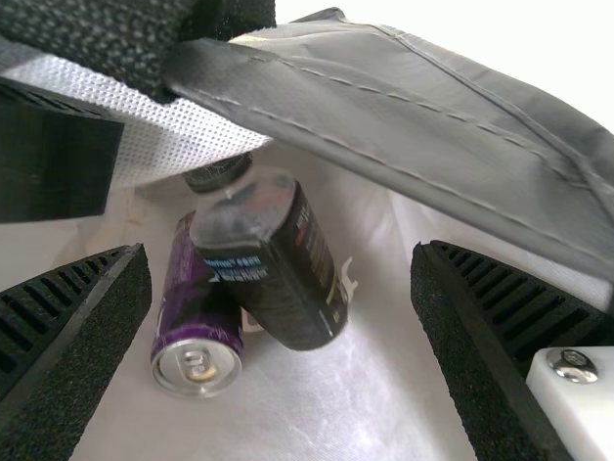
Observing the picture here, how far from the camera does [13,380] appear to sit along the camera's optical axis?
6.4 centimetres

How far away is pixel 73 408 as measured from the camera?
0.07 meters

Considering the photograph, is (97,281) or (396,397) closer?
(97,281)

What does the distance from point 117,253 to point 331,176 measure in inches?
12.07

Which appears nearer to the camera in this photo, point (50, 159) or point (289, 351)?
point (50, 159)

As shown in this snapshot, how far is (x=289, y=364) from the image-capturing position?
0.971 ft

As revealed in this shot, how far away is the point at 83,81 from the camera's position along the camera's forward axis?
0.09 metres

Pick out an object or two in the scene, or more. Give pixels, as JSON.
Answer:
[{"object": "bagged bottle", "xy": [288, 272]}]

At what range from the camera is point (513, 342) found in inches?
2.85

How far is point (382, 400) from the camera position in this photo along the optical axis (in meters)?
0.27

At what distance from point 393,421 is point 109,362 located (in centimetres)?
22.1

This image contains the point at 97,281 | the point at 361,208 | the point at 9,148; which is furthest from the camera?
the point at 361,208

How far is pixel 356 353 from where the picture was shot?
0.29 metres

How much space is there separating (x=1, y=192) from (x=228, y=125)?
0.05 meters

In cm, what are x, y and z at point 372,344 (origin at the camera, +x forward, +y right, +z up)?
(29.1, 4.9, -8.6)

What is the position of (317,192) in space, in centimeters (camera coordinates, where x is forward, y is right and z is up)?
(38.8, 1.0, 3.8)

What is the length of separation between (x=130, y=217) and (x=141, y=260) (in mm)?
345

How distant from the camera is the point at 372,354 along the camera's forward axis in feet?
0.94
